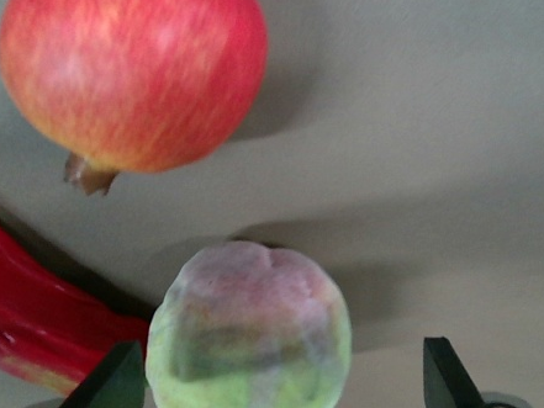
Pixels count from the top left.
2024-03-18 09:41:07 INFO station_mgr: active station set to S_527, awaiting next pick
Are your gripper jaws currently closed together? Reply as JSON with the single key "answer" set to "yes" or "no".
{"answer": "no"}
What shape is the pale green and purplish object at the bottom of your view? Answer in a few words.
Round, roughly a ball
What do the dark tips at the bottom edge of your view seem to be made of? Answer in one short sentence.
They seem to be made of dark plastic or rubber.
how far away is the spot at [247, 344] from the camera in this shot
~0.154 m
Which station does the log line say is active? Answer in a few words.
Station S_527
